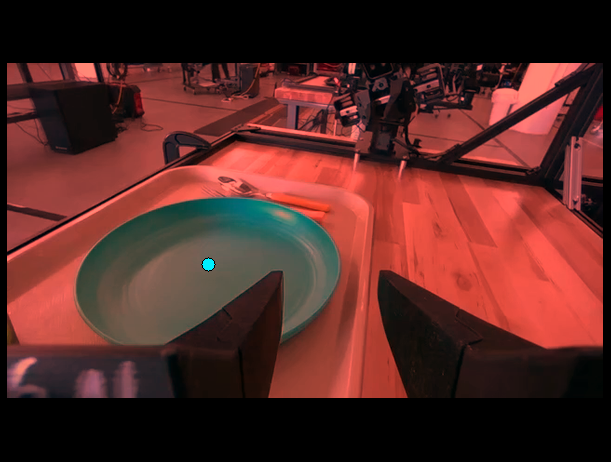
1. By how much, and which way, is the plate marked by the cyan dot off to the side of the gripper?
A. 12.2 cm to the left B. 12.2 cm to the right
A
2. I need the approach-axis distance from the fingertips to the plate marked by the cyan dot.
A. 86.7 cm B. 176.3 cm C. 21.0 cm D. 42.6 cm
C
